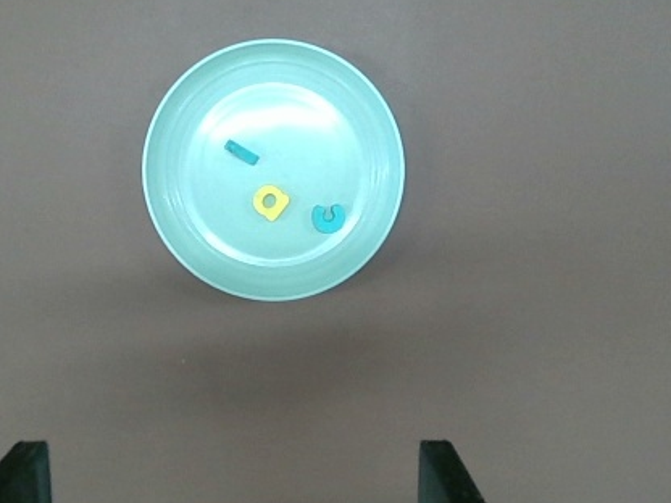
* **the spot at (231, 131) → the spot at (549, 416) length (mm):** 350
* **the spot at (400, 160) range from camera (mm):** 474
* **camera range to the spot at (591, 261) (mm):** 525
